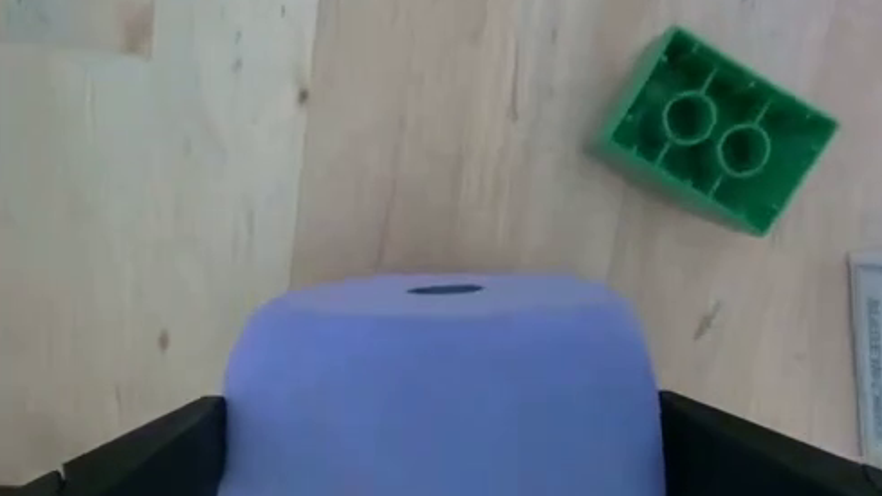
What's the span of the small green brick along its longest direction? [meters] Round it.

0.05 meters.

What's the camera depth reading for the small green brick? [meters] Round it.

0.14 meters.

